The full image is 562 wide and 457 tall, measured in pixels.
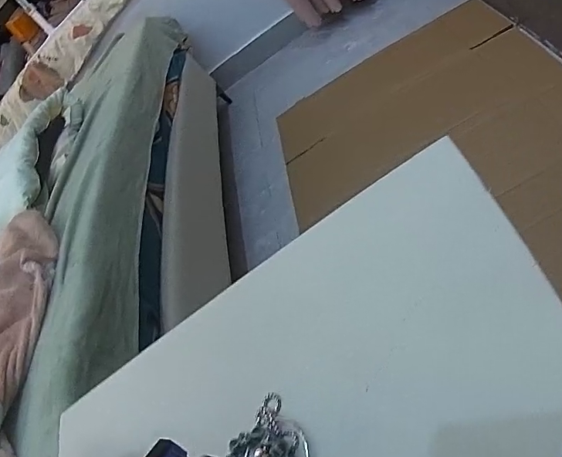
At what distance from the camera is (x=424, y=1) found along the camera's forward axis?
1304 mm

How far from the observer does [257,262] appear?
1.092 metres

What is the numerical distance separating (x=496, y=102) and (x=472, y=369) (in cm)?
84.8

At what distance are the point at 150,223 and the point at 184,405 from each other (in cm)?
57.3

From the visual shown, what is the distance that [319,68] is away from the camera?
1.435 metres

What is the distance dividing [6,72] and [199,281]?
194.2cm

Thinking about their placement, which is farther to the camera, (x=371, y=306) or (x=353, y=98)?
(x=353, y=98)

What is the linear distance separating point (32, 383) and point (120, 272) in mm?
211

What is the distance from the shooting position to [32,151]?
917mm

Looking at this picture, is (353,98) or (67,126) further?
(353,98)

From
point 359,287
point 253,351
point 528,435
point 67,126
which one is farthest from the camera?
point 67,126

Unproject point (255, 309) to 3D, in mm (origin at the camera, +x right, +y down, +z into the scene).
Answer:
(-18, 54, 318)

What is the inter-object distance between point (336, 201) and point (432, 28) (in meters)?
0.598

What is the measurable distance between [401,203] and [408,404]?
0.403 ft

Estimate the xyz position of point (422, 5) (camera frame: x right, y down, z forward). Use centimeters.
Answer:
(39.5, -69.8, 130.0)

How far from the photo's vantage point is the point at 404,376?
21.8cm

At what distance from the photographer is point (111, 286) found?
0.642 meters

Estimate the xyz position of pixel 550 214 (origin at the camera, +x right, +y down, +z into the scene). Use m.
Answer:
(0.431, -0.034, 0.681)

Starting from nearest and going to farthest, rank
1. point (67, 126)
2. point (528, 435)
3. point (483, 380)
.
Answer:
point (528, 435), point (483, 380), point (67, 126)

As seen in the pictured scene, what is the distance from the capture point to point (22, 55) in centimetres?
204.6

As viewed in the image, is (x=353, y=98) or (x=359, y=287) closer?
(x=359, y=287)

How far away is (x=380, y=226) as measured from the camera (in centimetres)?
28.2

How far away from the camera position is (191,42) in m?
1.657
